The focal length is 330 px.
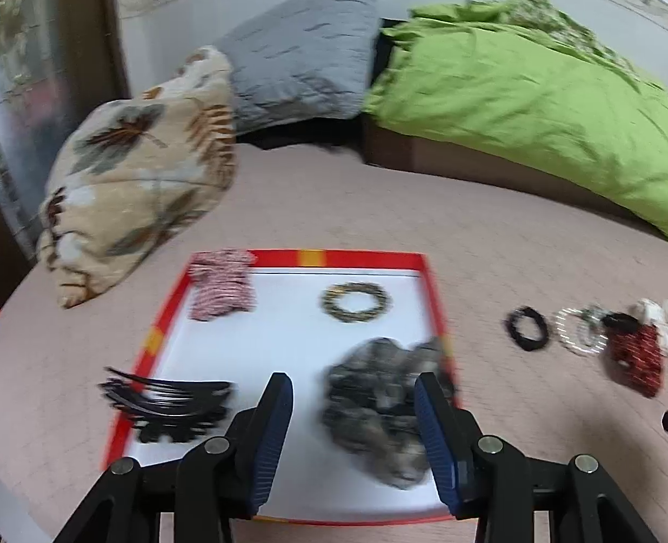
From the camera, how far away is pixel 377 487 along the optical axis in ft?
0.634

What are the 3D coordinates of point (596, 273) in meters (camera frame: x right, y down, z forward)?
(0.367, -0.005, 0.362)

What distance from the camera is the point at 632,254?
39.3 cm

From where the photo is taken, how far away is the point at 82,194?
0.338 m

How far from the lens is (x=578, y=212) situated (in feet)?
1.603

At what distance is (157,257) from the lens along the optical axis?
42.0 centimetres

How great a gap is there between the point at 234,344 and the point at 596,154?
23.48 inches

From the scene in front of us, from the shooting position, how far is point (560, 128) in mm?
410

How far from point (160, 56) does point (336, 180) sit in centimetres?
91.7

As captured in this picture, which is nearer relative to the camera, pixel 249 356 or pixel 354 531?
pixel 354 531

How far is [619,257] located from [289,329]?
508 millimetres

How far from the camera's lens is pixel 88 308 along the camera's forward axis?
13.75 inches

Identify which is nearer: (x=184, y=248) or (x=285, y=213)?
(x=184, y=248)

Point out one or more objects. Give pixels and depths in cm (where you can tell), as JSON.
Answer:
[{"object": "beaded bracelet", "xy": [356, 302]}, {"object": "grey patterned scrunchie", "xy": [379, 421], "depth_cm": 18.7}, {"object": "leaf-print pillow", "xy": [141, 178], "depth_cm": 38.5}, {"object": "green blanket", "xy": [546, 108], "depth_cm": 41.0}, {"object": "red-white scrunchie", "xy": [222, 286], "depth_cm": 31.2}, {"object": "grey pillow", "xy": [304, 54], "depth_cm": 52.6}]

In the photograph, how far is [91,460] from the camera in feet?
0.664

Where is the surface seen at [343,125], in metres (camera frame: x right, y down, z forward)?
(0.016, -0.308, 0.656)

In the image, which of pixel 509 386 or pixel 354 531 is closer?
pixel 354 531

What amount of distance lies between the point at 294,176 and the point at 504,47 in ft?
1.472
